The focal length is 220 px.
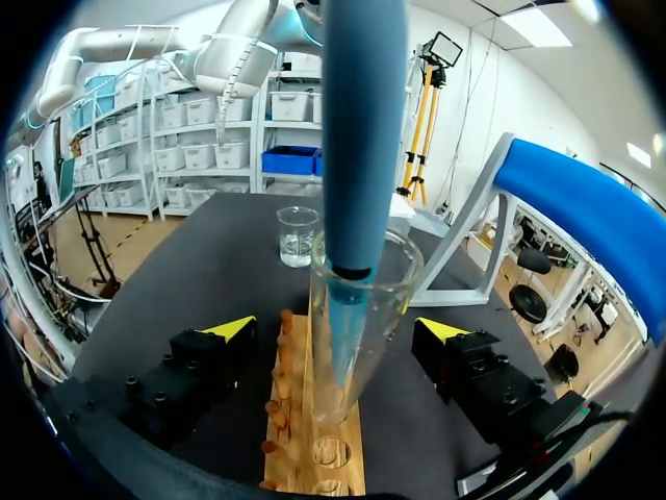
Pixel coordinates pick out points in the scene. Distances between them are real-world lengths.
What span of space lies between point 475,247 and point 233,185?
2409 millimetres

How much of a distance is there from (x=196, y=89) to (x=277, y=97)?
1.092 meters

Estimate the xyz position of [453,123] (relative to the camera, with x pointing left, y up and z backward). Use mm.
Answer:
(-1270, 1321, -1906)

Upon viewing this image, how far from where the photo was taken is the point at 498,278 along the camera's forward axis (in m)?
1.693

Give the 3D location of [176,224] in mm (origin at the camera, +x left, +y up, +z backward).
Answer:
(1650, 198, -1804)

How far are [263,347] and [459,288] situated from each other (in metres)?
0.337

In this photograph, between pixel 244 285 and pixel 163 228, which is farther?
pixel 163 228

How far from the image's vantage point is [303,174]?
1.646m

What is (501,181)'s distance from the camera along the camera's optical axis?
193mm

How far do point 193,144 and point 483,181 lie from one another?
8.441 feet

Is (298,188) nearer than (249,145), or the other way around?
(249,145)

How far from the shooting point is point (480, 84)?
1.625 m

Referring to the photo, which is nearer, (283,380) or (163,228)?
(283,380)

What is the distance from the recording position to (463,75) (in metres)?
1.591

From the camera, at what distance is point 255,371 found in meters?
0.196

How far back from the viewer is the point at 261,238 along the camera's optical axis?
1.382 feet

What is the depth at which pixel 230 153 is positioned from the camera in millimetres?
1590

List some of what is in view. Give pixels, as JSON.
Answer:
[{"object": "clear test tube", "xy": [364, 314]}]
